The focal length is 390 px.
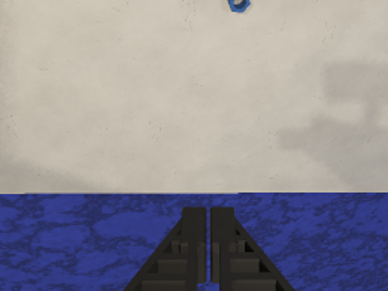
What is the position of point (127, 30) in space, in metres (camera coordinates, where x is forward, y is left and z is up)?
(0.375, 0.065, 0.113)

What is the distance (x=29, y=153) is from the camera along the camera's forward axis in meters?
0.468

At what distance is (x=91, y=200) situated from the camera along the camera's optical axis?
82.92 inches

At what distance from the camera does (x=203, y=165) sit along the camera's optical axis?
0.549 meters

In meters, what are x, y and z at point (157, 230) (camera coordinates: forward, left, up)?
(2.454, 0.226, -0.521)

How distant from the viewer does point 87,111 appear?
1.439 ft

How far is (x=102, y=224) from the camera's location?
2.287 metres

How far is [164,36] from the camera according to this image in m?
0.387

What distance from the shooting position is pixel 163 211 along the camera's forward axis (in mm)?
2312

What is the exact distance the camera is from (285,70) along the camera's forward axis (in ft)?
1.480

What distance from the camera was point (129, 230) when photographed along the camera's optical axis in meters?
2.389

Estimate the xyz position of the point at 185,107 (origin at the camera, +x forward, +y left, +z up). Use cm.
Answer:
(46.4, 1.0, 4.6)
